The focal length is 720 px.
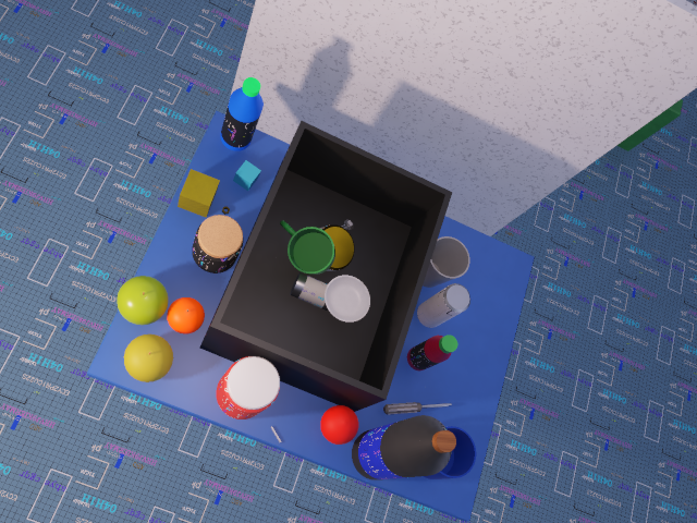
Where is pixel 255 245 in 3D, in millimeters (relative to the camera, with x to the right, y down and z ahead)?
(-173, -29, 1332)

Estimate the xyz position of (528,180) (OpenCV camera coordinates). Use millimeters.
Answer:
(399, -179, 1581)

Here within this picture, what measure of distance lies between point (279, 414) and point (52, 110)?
3.842 feet

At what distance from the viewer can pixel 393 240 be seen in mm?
1419

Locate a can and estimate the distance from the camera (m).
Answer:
[443,305], 1.275 m

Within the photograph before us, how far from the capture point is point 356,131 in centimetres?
162.9

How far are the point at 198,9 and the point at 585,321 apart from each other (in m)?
1.518

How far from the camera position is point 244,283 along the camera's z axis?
1.304m

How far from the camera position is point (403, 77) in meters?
1.410

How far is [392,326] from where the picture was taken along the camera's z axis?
4.098 ft

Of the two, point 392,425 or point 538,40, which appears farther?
point 538,40

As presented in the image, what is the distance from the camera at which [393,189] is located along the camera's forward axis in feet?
4.367

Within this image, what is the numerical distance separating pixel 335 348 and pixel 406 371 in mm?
144

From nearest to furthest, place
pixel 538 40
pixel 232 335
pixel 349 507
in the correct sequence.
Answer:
pixel 232 335 → pixel 538 40 → pixel 349 507

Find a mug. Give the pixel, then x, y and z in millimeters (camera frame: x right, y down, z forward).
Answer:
(310,250), at (-68, -21, 1303)

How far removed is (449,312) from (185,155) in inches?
40.89

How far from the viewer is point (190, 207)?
1.302 metres

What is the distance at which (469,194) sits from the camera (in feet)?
5.615

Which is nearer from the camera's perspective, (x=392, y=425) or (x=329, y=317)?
(x=392, y=425)

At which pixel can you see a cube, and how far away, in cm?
[246, 175], 133.6 cm
